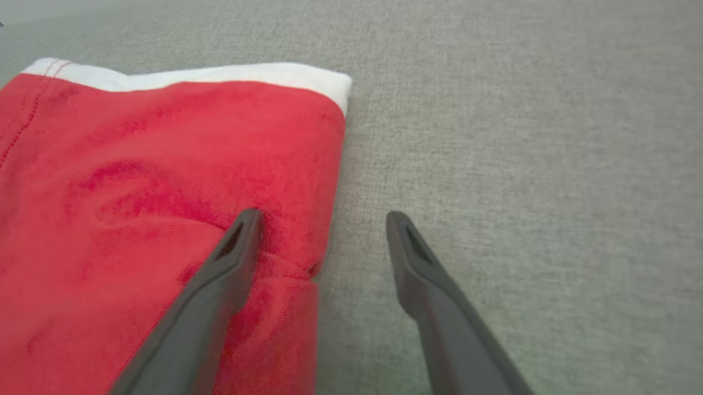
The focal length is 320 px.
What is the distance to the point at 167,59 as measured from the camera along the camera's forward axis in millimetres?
198

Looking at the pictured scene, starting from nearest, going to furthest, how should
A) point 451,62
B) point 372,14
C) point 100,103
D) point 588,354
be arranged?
point 588,354, point 100,103, point 451,62, point 372,14

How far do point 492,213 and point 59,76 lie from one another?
0.199 m

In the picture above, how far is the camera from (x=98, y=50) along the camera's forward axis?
22.2cm

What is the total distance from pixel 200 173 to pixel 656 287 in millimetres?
158

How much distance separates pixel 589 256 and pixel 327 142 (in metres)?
0.100

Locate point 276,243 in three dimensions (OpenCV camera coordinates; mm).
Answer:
(-24, 15, 102)

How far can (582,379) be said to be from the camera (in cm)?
9.9

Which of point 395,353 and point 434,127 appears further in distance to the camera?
point 434,127

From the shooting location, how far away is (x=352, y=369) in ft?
0.350

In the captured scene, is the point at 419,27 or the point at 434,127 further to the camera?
the point at 419,27

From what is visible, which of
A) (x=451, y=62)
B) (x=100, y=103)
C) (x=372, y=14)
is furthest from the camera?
(x=372, y=14)

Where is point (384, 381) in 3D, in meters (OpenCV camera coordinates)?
(0.011, 0.061, 0.104)

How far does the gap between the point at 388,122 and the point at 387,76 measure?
30mm

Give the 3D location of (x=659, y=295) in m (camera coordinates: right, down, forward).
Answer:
(0.101, 0.032, 0.106)

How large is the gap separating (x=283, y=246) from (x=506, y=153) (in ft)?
0.320

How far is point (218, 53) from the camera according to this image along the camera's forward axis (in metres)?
0.192

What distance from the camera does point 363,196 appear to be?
133mm

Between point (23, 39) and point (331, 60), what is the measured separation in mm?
313

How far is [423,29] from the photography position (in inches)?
7.00

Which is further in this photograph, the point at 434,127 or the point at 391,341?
the point at 434,127

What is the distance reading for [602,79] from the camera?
0.483 feet

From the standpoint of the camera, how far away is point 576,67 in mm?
152
